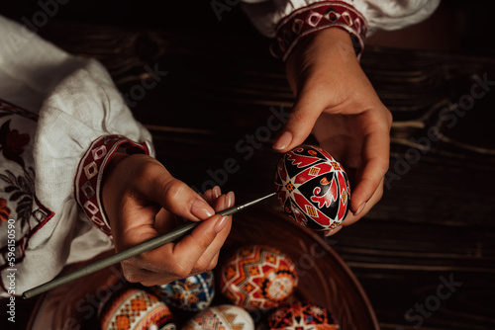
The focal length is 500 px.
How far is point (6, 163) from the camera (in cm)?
32.1
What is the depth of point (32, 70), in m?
0.364
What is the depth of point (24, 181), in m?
0.328
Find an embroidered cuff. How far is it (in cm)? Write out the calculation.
Location: (96, 175)
Edges: (85, 213), (115, 135)
Size in the image = √((115 − 85)² + (213 − 135)²) = 84 px
Physical size ≈ 5.3 cm
Depth = focal length × physical size / size in the image = 500 × 5.3 / 84 = 31.5 cm
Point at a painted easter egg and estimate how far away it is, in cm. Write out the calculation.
Location: (313, 188)
Edges: (292, 149), (335, 227)
Size in the image = √((335 − 292)² + (227 − 149)²) = 89 px
Physical size ≈ 5.9 cm
Depth = focal length × physical size / size in the image = 500 × 5.9 / 89 = 33.1 cm
